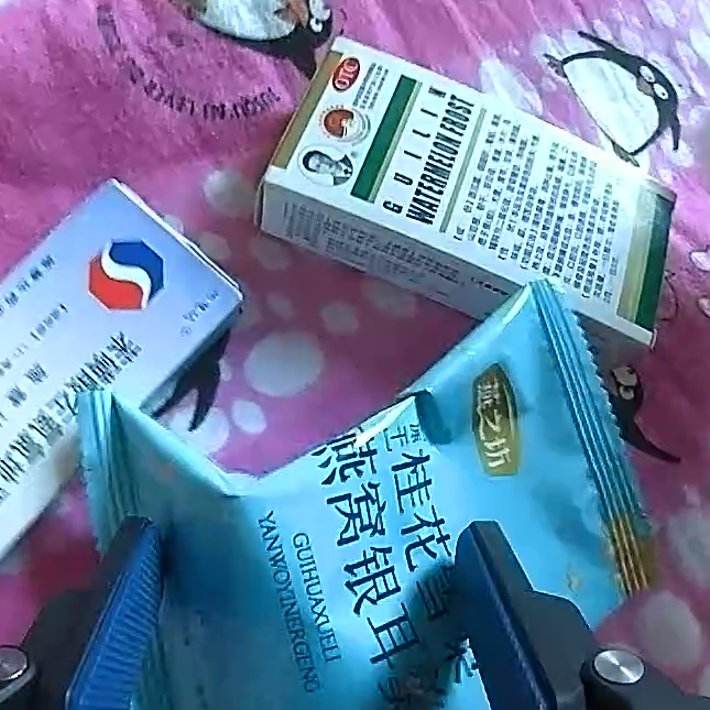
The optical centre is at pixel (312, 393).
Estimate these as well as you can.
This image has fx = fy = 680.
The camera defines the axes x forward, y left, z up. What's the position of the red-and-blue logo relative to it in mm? (153, 43, 24)
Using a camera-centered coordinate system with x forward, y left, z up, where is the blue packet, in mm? (107, 0, -46)
